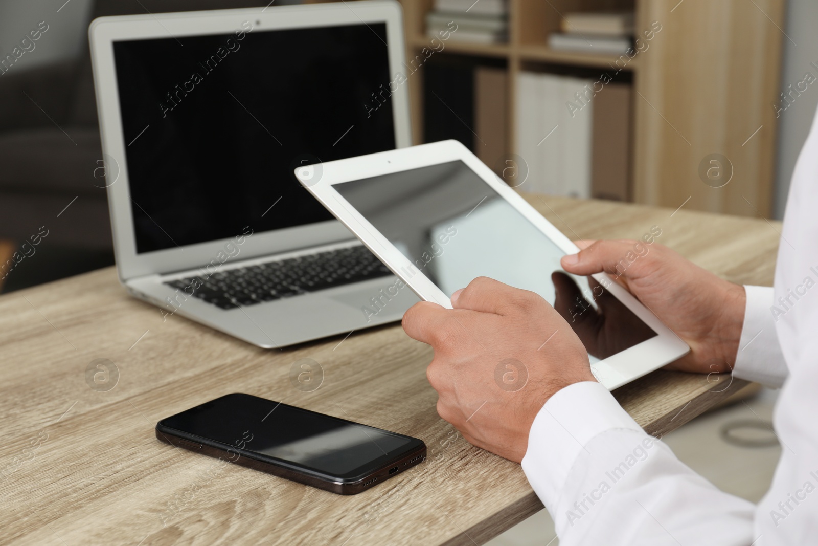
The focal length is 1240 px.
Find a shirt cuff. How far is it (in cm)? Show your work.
Location: (568, 435)
Endpoints: (531, 486), (604, 388)
Size in pixels = √((604 - 531)² + (486 - 388)²) = 122 px
Actual size ≈ 6.6 cm
Depth = focal length · actual size / size in pixels = 1240 · 6.6 / 122 = 67.1 cm
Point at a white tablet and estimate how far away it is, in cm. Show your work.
Location: (482, 238)
Endpoints: (305, 166), (678, 356)
Size in pixels = √((678 - 305)² + (356 - 166)²) = 419 px
Actual size ≈ 27.0 cm
Depth = focal length · actual size / size in pixels = 1240 · 27.0 / 419 = 79.9 cm
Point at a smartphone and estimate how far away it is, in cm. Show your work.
Location: (291, 442)
Endpoints: (161, 420), (421, 462)
Size in pixels = √((421 - 161)² + (462 - 420)²) = 263 px
Actual size ≈ 14.8 cm
Depth = focal length · actual size / size in pixels = 1240 · 14.8 / 263 = 69.8 cm
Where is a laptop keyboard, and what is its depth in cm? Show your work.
Location: (285, 277)
Endpoints: (165, 283), (384, 265)
Size in pixels = √((384 - 165)² + (283 - 265)²) = 220 px
Actual size ≈ 17.0 cm
Depth = focal length · actual size / size in pixels = 1240 · 17.0 / 220 = 95.8 cm
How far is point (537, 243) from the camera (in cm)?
83.1
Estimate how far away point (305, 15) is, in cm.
100.3
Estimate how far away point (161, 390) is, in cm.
77.8
